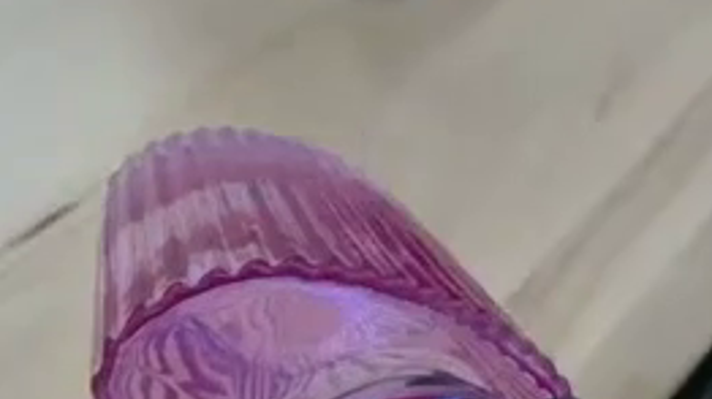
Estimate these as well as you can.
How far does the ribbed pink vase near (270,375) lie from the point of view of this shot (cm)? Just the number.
11.5
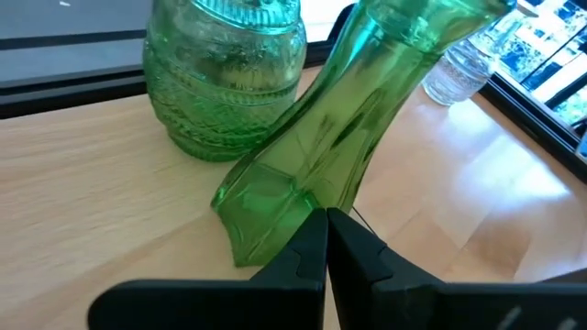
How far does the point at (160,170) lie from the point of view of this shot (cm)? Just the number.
15.9
